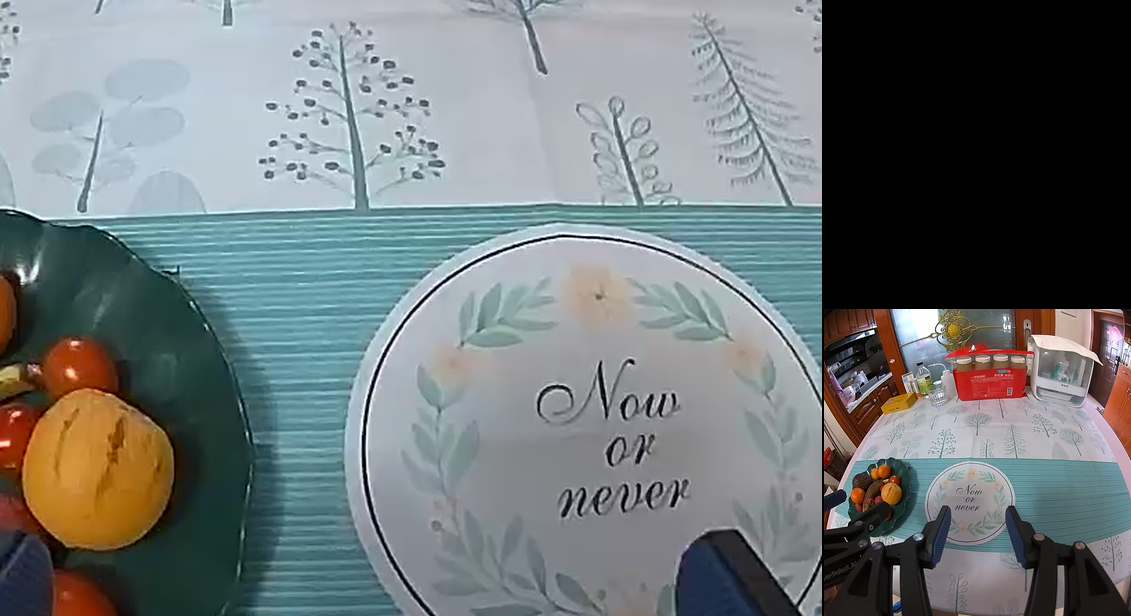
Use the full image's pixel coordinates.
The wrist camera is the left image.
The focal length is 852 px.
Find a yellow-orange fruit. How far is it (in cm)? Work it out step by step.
Position in the image: (98, 470)
Opposite edges: (30, 429), (161, 519)
Size in pixels = sqrt((161 - 30)**2 + (519 - 429)**2) = 159 px
Physical size ~ 5.1 cm
Distance from the camera = focal length * physical size / size in pixels = 852 * 5.1 / 159 = 27.3 cm
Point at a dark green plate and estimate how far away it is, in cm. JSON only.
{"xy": [184, 328], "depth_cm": 31.4}
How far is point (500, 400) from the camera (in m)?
0.323
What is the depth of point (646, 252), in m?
0.359
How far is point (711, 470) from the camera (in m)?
0.305
